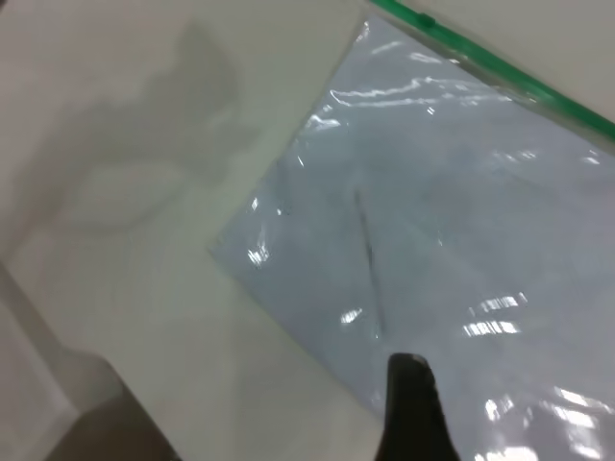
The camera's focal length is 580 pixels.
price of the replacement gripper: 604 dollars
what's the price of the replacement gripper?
the replacement gripper is priced at 604 dollars.
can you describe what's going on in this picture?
a clear plastic bag with a green strip along its top edge is lying on a pale surface. dark gripper parts poke in from the bottom of the frame, and a soft shadow falls on the left. the plastic has shiny reflections and a thin dark line shows near its middle.
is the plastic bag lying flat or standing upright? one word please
flat
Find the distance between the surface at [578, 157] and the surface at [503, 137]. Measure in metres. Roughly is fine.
0.05
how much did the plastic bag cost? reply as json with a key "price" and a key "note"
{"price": null, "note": "can't tell the price from the photo"}
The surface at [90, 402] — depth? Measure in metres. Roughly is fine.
0.45
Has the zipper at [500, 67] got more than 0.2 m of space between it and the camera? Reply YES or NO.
YES
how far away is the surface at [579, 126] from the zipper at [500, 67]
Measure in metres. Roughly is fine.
0.07
